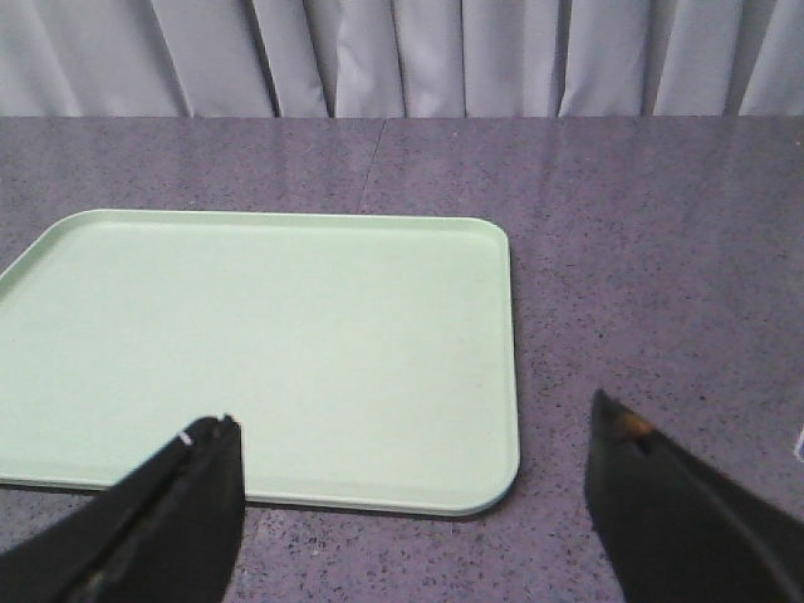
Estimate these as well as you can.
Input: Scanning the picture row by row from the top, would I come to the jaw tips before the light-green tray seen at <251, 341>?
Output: No.
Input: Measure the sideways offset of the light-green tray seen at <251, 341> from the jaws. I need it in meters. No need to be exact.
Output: Probably 0.10 meters left.
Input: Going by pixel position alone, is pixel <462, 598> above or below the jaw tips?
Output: Pixel <462, 598> appears below the jaw tips in the image.
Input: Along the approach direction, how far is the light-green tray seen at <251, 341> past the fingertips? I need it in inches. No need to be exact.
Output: 11 inches along the approach axis.
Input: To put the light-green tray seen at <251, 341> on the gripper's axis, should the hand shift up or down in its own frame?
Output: Go down.
